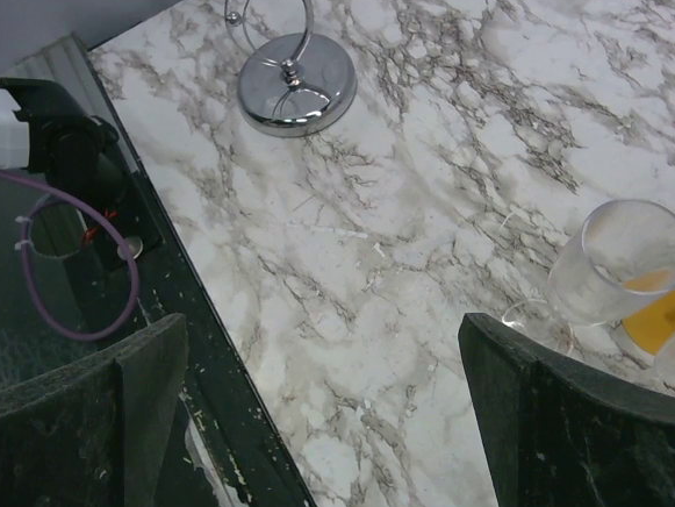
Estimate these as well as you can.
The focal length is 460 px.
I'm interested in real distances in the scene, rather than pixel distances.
measured distance the spot at column 195, row 47 to the spot at column 27, row 38	24.1 cm
closer to camera (the spot at column 356, row 147 vs the spot at column 383, row 441)	the spot at column 383, row 441
distance camera to the spot at column 27, row 38	64.1 cm
the spot at column 444, row 486 depth	38.0 cm
viewer distance to the spot at column 126, row 8	67.4 cm
the spot at column 195, row 47 vs the spot at column 438, row 262 farther	the spot at column 195, row 47
range the spot at column 444, row 486 to the spot at column 383, row 441	6.2 cm
